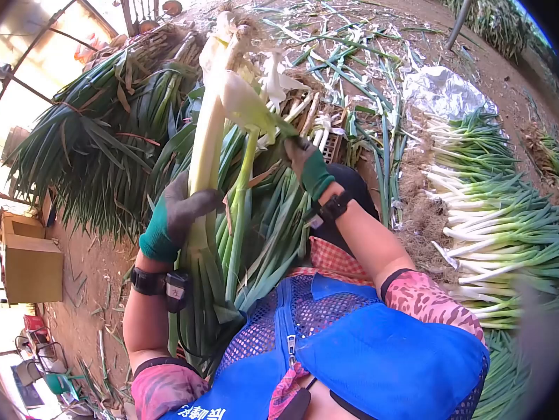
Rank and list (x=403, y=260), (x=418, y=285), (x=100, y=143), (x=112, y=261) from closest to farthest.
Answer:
(x=418, y=285), (x=403, y=260), (x=100, y=143), (x=112, y=261)

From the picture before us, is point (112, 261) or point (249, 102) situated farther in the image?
point (112, 261)

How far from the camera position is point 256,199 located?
1.975 ft

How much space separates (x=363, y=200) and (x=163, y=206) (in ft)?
1.545

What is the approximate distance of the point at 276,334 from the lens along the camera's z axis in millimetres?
232

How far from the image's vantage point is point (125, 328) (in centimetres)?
24.3

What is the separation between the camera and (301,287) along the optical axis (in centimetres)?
35.5

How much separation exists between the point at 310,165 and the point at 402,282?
10.36 inches

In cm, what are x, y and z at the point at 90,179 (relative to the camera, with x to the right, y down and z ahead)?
(-69.7, -12.0, 55.9)

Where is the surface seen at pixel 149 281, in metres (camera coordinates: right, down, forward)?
(-0.180, 0.099, 0.248)

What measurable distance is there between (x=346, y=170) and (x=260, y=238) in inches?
11.07

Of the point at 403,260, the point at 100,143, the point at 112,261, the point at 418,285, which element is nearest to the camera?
the point at 418,285

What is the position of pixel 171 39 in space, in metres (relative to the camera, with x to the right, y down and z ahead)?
(-0.498, -0.822, 0.683)

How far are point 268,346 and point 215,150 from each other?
0.866 feet

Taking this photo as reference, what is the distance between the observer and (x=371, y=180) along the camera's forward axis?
2.927ft

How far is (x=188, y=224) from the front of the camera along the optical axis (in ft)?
0.841

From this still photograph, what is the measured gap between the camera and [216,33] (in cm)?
24.7

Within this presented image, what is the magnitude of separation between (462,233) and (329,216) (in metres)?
0.569

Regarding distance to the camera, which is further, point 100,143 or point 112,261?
point 112,261

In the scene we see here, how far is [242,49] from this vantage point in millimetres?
243

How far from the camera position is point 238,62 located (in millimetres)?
248

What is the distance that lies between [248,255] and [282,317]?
0.253m
